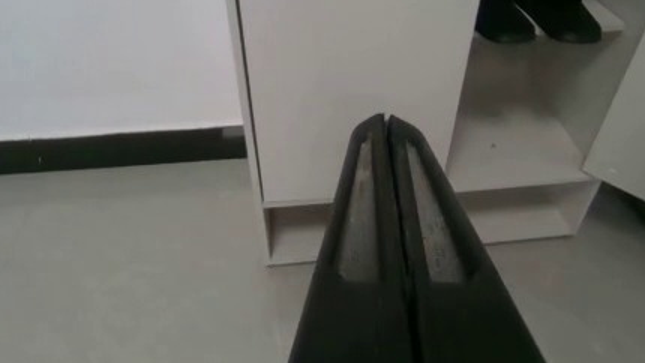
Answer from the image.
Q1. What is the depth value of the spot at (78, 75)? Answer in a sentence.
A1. It's 75.5 centimetres away.

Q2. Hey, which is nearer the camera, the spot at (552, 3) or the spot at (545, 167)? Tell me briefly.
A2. Looks like the spot at (552, 3).

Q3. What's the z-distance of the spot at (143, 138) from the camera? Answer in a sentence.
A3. That's 83.2 centimetres.

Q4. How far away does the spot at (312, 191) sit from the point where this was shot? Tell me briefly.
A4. About 60.0 centimetres.

